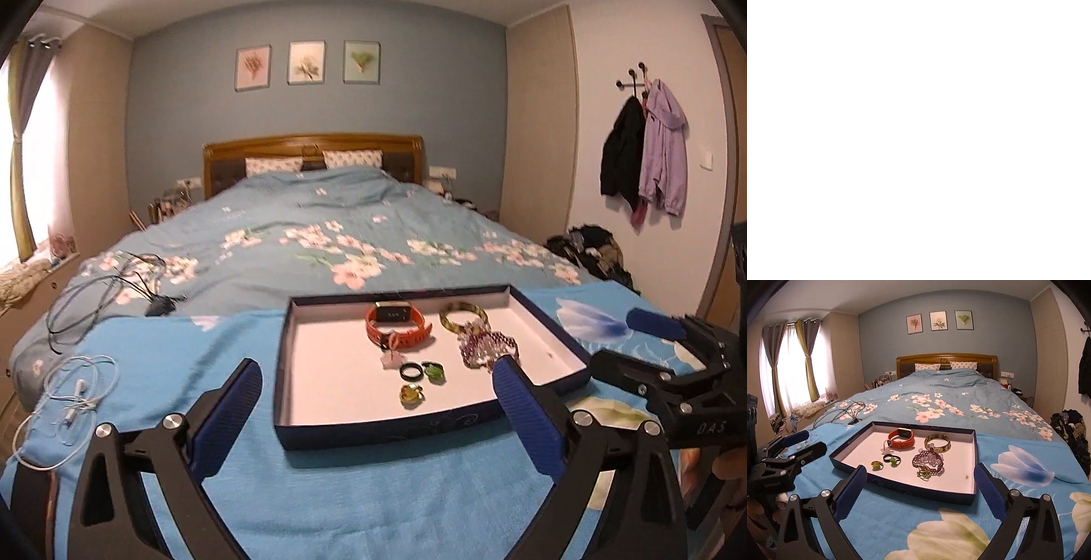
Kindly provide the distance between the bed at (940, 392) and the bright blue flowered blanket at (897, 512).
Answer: Approximately 959 mm.
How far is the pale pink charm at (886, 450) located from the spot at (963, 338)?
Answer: It comes to 2299 mm.
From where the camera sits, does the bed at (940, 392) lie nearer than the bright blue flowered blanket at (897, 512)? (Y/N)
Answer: N
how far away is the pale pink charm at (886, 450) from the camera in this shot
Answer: About 293 mm from the camera.
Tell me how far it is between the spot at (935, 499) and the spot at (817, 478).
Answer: Somewhere around 257 mm.
